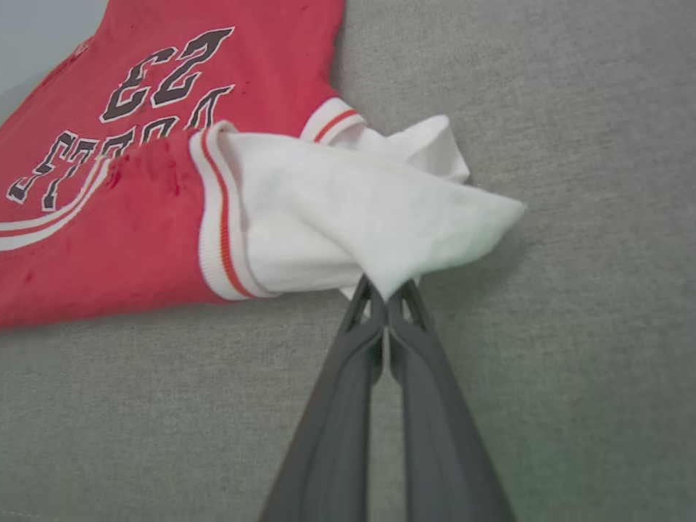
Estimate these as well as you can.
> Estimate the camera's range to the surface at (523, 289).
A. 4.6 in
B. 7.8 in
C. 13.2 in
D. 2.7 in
A.
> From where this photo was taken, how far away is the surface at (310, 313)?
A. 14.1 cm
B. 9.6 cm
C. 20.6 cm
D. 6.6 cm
A.
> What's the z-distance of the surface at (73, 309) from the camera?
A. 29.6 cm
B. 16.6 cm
B.
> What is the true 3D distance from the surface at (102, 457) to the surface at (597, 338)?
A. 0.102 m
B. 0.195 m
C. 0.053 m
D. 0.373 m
B.
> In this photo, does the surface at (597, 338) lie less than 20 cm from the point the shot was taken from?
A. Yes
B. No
A.
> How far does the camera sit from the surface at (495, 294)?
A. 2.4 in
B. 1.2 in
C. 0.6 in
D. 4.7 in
D.
